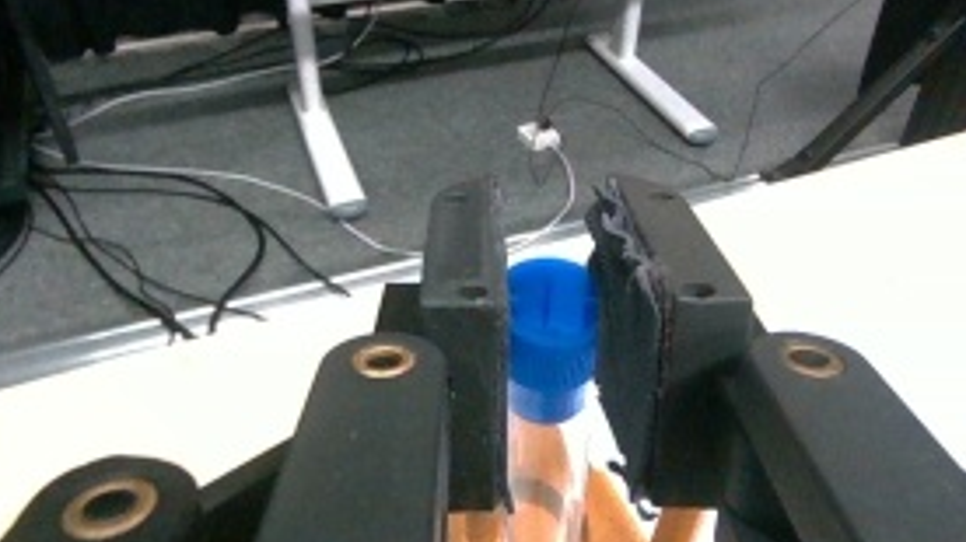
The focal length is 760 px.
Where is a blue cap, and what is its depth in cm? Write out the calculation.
Position in the image: (554, 302)
Opposite edges: (553, 260), (553, 421)
Span in pixels = 421 − 260 = 161 px
True span ≈ 1.9 cm
Distance = focal length × true span / span in pixels = 760 × 1.9 / 161 = 9.0 cm
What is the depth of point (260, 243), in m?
1.287
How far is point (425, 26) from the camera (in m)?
1.951
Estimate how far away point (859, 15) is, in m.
2.068
